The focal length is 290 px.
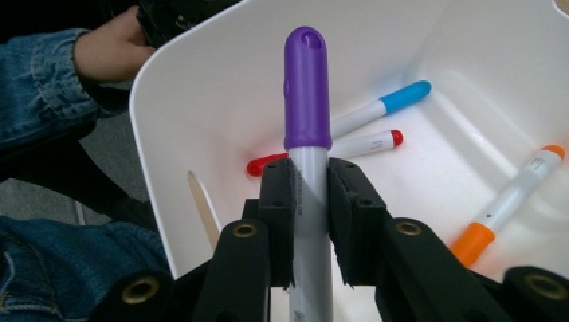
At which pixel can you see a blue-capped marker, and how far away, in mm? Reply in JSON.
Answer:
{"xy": [383, 105], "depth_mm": 251}

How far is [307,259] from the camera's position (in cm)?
9.0

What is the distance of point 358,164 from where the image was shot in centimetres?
24.9

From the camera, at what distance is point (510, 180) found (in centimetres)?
21.8

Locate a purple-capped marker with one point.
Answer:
(307, 94)

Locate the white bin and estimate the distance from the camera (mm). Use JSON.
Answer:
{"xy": [175, 106], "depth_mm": 163}

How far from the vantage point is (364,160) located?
25.0 cm

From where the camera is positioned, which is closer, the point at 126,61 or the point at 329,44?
the point at 329,44

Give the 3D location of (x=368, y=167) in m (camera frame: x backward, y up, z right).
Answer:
(-0.247, -0.005, 0.071)

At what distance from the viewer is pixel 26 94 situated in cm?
27.3

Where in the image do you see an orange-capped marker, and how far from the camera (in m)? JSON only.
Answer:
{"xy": [510, 197], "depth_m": 0.205}

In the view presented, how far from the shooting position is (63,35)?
10.73 inches

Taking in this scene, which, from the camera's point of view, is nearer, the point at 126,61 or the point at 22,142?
the point at 126,61

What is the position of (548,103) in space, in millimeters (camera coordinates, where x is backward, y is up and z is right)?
(-209, 41, 191)

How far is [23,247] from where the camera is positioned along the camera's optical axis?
23.2 centimetres

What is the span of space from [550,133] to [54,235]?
40.7 centimetres

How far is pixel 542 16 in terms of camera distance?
0.19 m

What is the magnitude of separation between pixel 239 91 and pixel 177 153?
0.06 meters

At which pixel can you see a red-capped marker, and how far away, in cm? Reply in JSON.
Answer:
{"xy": [365, 142], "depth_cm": 24.5}

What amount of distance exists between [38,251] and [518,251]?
36.5 cm

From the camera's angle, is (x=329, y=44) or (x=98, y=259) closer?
(x=329, y=44)

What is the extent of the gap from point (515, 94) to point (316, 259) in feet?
0.77
